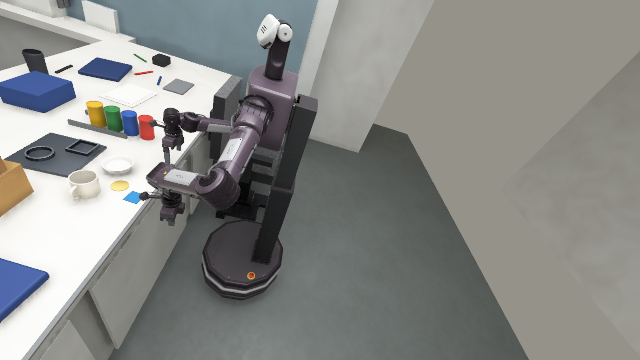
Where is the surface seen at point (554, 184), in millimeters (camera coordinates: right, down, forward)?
(3327, 64, 3624)

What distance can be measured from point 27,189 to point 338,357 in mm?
1773

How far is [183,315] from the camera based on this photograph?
5.057ft

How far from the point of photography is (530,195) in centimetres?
391.2

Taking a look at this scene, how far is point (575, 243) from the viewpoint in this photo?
10.551ft

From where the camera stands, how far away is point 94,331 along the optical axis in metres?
1.06

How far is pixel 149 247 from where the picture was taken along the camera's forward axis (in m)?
1.30

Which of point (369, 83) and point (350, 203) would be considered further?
point (369, 83)

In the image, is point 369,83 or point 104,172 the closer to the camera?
point 104,172

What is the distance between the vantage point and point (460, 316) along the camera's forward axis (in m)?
2.18

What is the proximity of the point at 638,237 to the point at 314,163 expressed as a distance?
11.721 ft

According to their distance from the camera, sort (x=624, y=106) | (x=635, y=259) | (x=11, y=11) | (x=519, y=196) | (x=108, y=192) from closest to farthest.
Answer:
1. (x=108, y=192)
2. (x=11, y=11)
3. (x=635, y=259)
4. (x=624, y=106)
5. (x=519, y=196)

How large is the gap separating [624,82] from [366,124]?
10.388ft

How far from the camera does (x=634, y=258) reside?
269.2cm

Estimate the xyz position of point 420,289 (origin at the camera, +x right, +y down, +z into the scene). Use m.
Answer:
(0.888, 0.968, 2.257)

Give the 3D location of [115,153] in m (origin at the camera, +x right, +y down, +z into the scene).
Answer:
(-1.000, -0.130, 1.249)

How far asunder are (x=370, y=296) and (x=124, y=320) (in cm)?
159.4

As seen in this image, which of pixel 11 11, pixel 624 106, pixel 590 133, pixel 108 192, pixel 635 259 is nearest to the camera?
pixel 108 192

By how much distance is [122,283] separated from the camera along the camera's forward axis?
3.628 ft

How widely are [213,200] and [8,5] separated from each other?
2977 mm

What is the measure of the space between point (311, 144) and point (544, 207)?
346.6 centimetres

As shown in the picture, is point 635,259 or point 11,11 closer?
point 11,11

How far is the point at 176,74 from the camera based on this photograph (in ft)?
6.78
